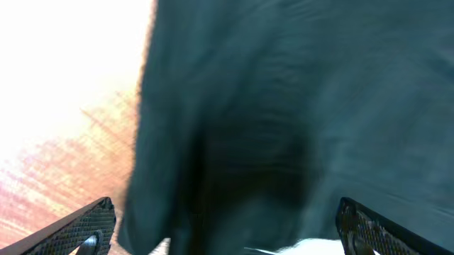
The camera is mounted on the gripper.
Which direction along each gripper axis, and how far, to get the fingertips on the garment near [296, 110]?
3.9 cm right; 2.6 cm up; 4.6 cm forward

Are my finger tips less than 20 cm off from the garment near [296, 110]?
yes

